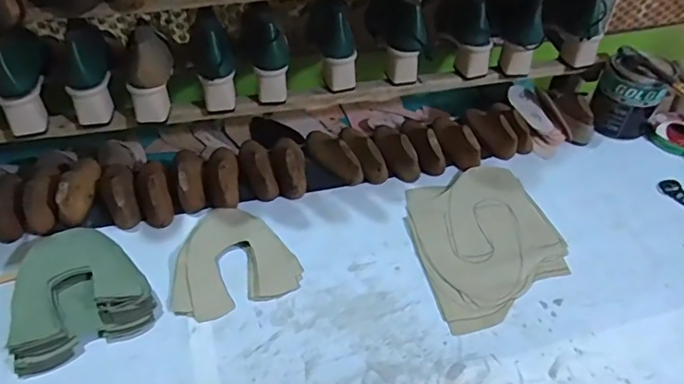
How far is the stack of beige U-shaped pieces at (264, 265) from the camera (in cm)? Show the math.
Edge pixels: (174, 270), (302, 270)
Actual size ~ 18.7 cm
Apparent size = 302 - 174 = 128 px
Focal length ~ 520 px
Distance = focal length * actual size / apparent size = 520 * 18.7 / 128 = 76.0 cm
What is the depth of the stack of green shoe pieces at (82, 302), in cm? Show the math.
Edge pixels: (6, 347), (151, 288)
Actual size ~ 20.8 cm
Apparent size = sqrt((151 - 6)**2 + (347 - 288)**2) = 157 px
Distance = focal length * actual size / apparent size = 520 * 20.8 / 157 = 68.9 cm
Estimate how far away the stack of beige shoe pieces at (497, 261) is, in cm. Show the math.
Edge pixels: (424, 186), (482, 329)
Actual size ~ 23.5 cm
Apparent size = sqrt((482 - 424)**2 + (329 - 186)**2) = 154 px
Distance = focal length * actual size / apparent size = 520 * 23.5 / 154 = 79.4 cm
